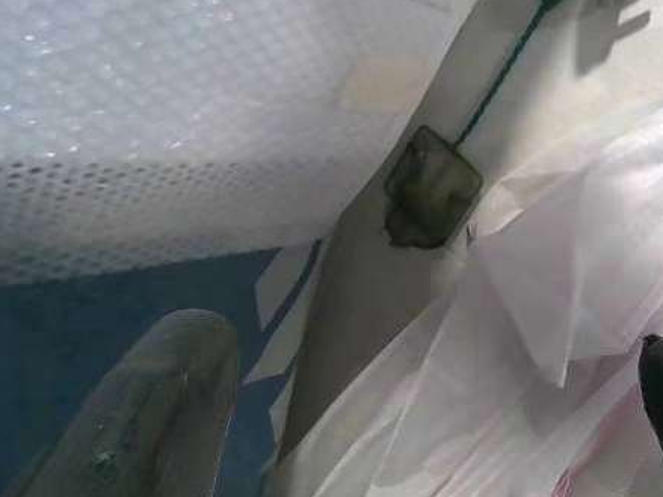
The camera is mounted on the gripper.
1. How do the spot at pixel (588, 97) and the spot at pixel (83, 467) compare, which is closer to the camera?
spot at pixel (83, 467)
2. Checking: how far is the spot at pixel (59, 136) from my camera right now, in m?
0.247
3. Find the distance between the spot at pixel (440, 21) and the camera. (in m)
0.368
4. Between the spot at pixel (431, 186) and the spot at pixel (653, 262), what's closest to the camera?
spot at pixel (653, 262)
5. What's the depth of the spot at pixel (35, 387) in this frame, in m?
0.325
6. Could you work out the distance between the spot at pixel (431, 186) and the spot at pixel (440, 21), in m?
0.174
